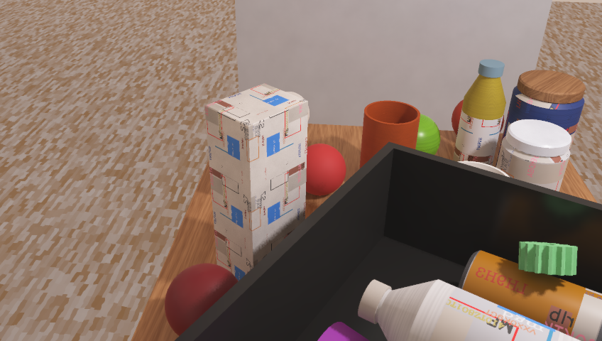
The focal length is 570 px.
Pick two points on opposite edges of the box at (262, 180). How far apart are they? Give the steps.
True span: about 9.2 cm
Opposite edges: (211, 184), (305, 177)
Span in pixels = sqrt((305 - 211)^2 + (184 - 177)^2) = 94 px
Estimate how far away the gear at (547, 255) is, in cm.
49.4
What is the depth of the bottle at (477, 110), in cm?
69.2
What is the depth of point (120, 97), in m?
2.960
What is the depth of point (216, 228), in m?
0.576
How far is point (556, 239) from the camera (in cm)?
54.5
